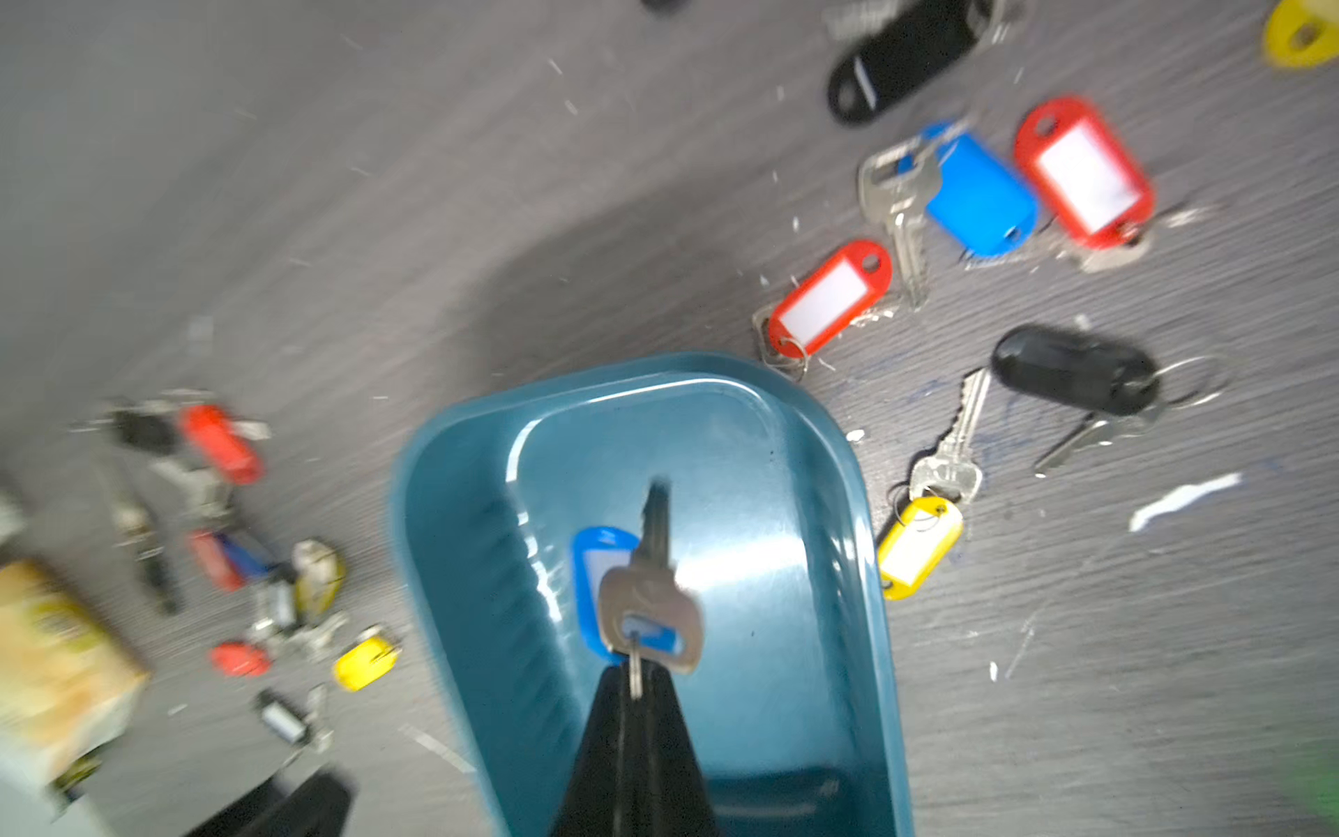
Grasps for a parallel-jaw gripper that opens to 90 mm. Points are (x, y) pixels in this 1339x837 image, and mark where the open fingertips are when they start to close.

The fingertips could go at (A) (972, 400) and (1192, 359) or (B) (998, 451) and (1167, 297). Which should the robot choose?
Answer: A

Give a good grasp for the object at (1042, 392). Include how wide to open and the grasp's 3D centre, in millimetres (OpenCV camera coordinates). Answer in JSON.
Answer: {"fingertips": [[971, 408], [1195, 348]], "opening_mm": 65, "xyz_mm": [149, -13, 163]}

